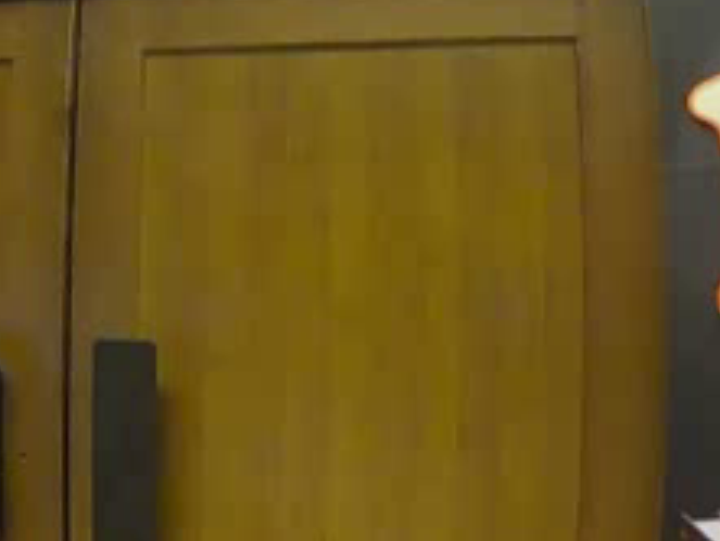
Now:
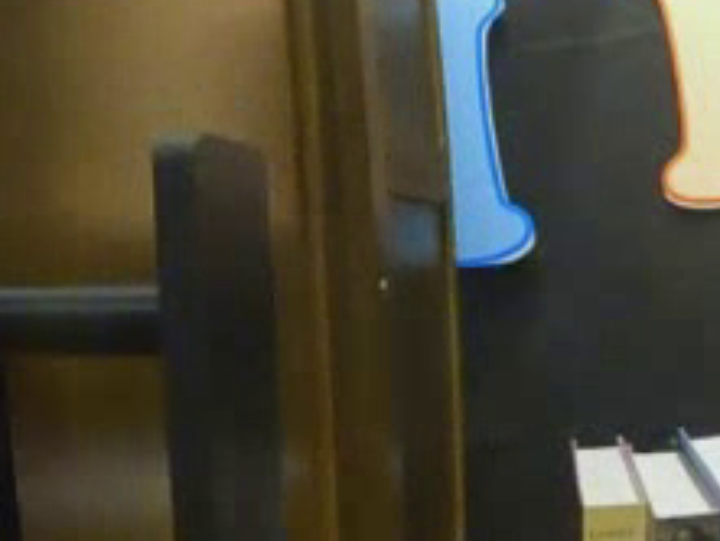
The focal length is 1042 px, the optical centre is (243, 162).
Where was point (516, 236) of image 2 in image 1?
hidden
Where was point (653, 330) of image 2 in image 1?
[709, 423]
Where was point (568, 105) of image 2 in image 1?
hidden
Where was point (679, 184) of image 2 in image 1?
out of view
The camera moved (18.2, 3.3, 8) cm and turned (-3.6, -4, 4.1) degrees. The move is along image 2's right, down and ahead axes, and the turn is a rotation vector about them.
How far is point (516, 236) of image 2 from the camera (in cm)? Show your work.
In image 1: hidden, so can't triangulate
Estimated depth ~ 87.6 cm
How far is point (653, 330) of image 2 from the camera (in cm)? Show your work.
In image 1: (709, 423)
Lens distortion: too large to triangulate
Estimated depth ~ 82.4 cm
